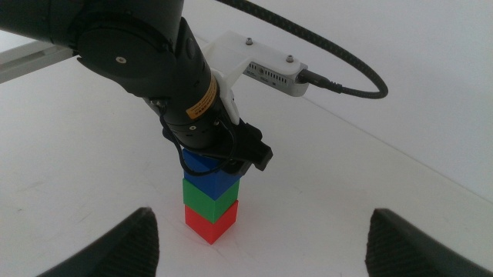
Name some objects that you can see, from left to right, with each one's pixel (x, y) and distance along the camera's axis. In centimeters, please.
red cube: [209, 231], 46.0 cm
green cube: [210, 209], 42.2 cm

